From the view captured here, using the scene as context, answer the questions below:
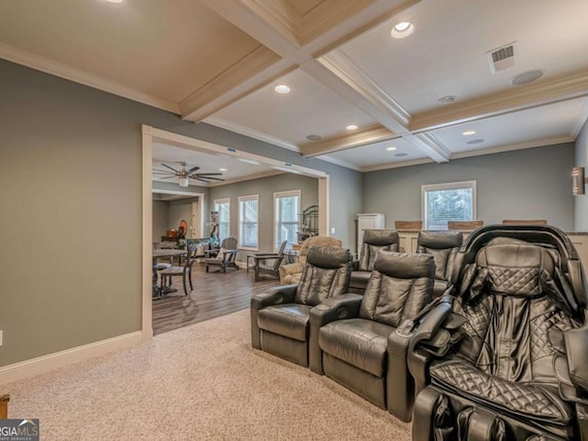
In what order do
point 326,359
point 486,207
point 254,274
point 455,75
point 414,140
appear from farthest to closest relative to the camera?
point 254,274 → point 486,207 → point 414,140 → point 455,75 → point 326,359

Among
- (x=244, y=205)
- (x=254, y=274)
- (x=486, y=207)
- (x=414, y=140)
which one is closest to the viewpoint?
(x=414, y=140)

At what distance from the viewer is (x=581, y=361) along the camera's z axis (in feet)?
3.59

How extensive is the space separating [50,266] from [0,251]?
14.4 inches

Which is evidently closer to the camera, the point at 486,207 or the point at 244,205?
the point at 486,207

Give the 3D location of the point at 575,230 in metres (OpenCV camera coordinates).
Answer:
(4.91, 0.18, 4.54)

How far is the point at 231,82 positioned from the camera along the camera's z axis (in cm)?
282

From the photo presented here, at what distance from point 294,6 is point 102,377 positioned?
3495 millimetres

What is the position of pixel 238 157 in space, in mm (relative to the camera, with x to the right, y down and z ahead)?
(-891, -1020, 4412)

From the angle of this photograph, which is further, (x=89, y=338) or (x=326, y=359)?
(x=89, y=338)

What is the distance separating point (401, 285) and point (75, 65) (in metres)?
3.79

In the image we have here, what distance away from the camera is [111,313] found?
3.07 metres

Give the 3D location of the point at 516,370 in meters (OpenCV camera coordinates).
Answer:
(1.35, 0.91, 1.59)

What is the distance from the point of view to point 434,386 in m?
1.45

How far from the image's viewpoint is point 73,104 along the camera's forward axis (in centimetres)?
286

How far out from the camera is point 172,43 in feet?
7.96

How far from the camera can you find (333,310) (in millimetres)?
2459

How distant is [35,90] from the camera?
2645 mm

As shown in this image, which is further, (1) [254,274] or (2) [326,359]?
(1) [254,274]

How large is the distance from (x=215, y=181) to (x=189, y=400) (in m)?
8.30

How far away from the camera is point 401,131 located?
4.02 metres

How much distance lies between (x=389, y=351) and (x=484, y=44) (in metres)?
2.70

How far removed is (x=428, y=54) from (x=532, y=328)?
2.39 m
